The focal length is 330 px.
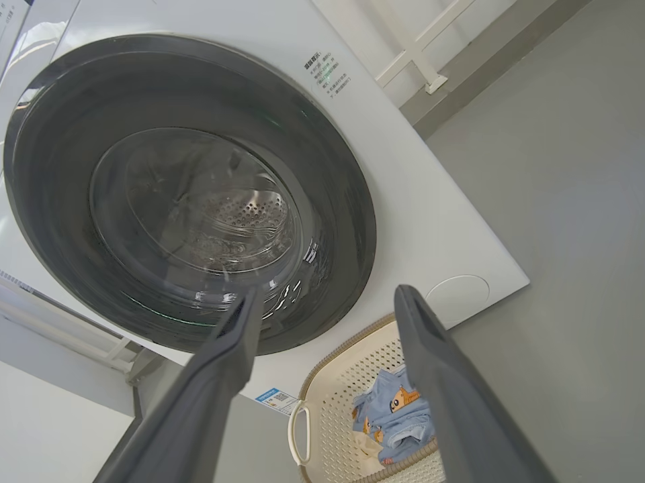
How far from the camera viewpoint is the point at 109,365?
170.4cm

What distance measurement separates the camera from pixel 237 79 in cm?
30.7

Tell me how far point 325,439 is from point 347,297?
26.5cm

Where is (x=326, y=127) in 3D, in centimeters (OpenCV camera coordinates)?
(0.3, -11.6, 33.6)

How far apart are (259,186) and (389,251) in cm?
21.0

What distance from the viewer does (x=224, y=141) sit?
37.4cm

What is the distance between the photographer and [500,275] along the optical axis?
0.516m

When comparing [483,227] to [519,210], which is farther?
[519,210]

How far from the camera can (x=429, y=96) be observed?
3.644 ft

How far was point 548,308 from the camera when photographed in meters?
0.505

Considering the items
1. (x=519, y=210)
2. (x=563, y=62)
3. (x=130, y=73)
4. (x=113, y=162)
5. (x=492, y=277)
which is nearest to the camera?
(x=130, y=73)

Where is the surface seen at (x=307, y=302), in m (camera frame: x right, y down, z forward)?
(-0.023, 0.090, 0.492)

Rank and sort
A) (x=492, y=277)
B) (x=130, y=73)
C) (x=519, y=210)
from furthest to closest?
(x=519, y=210) → (x=492, y=277) → (x=130, y=73)

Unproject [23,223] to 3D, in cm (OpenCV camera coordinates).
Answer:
(-38.8, -2.3, 41.1)

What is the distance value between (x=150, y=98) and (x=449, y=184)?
0.360m

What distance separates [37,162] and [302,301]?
1.217ft

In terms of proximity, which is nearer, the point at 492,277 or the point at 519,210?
the point at 492,277

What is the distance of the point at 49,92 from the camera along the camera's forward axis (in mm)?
314

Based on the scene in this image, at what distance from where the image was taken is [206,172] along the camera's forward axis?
0.451m

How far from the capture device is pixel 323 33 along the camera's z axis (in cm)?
33.1

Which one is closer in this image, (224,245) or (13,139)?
(13,139)

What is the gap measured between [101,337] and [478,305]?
181.5 cm

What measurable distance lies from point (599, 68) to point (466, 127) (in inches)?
13.07
